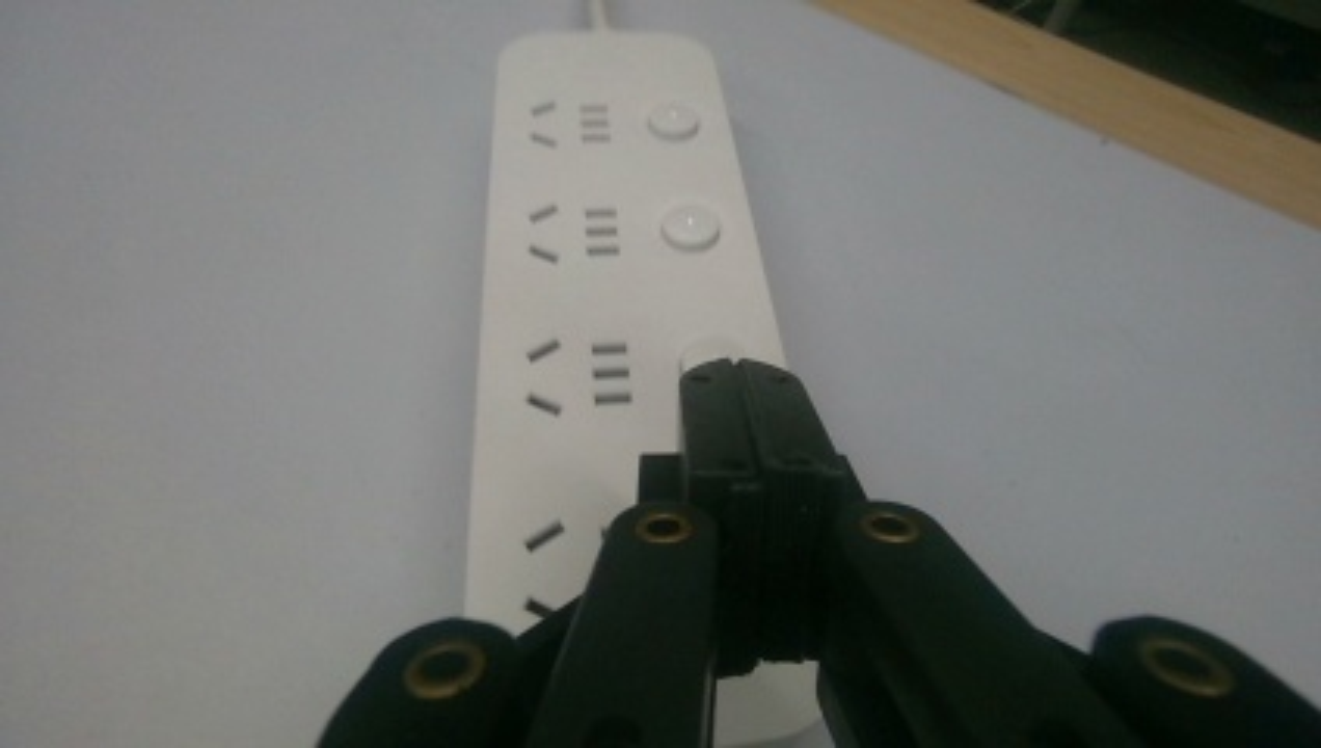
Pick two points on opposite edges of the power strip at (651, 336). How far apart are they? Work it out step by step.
Actual size ≈ 6.6 cm
Edges: (484, 326), (780, 344)
Size in pixels = √((780 - 484)² + (344 - 326)²) = 297 px
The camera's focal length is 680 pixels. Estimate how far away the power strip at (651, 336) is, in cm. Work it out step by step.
Distance from the camera = focal length × actual size / size in pixels = 680 × 6.6 / 297 = 15.1 cm
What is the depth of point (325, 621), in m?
0.142
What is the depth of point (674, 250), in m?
0.165
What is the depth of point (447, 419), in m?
0.170
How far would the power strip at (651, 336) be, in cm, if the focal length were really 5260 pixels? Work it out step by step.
Distance from the camera = focal length × actual size / size in pixels = 5260 × 6.6 / 297 = 116.9 cm
